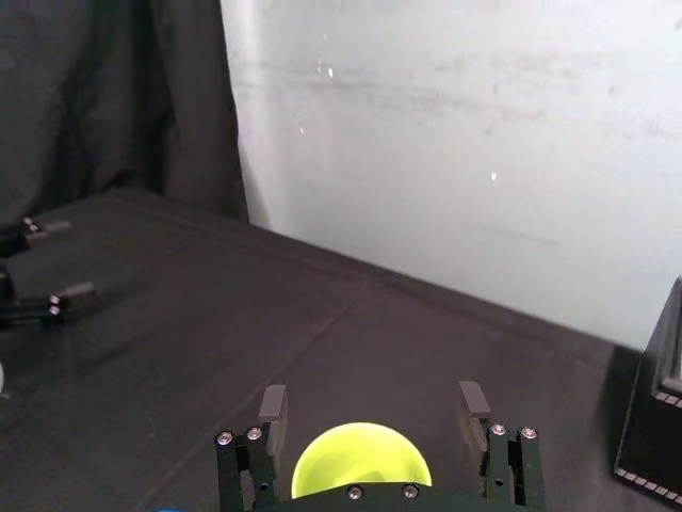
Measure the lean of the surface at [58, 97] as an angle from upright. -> 4°.
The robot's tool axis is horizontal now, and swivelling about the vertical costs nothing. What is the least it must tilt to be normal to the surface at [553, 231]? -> 0°.
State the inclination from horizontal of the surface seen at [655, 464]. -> 89°.
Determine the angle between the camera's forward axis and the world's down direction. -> 59°.
